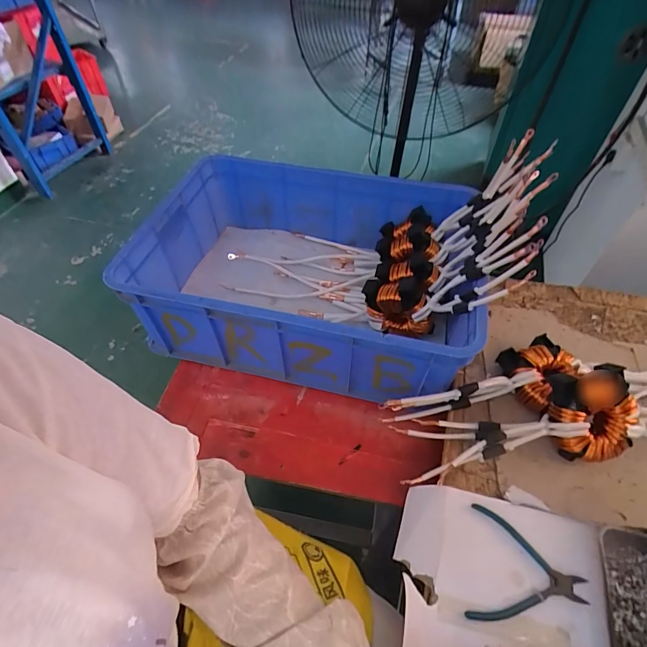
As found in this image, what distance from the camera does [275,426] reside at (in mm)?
676

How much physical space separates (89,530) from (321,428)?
48.4 cm

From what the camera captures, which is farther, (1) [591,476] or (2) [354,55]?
(2) [354,55]

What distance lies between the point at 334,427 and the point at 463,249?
39.8 centimetres

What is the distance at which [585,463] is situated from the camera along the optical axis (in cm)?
58.0

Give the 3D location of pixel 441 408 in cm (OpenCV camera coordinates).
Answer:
(19.7, 14.2, 64.7)

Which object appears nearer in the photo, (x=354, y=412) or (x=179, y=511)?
(x=179, y=511)

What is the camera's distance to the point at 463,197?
788mm

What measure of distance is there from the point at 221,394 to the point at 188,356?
0.389ft

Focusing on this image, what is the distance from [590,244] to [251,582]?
1.660m

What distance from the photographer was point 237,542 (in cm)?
34.1

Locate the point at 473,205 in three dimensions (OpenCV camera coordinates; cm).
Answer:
(28.7, -22.6, 74.2)

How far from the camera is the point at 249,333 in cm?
64.9

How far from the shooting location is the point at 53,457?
0.628 feet

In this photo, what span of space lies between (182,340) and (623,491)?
74.8 centimetres

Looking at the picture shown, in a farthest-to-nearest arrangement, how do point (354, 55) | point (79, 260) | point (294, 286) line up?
point (79, 260), point (354, 55), point (294, 286)

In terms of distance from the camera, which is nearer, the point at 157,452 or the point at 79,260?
the point at 157,452

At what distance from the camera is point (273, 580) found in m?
0.336

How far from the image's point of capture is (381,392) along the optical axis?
0.680 metres

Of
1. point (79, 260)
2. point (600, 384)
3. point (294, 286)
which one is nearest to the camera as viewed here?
point (600, 384)

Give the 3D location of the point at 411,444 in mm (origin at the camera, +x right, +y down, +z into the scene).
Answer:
(147, 202, 646)

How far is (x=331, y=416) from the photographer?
2.247 feet

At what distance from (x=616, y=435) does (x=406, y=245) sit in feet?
1.502
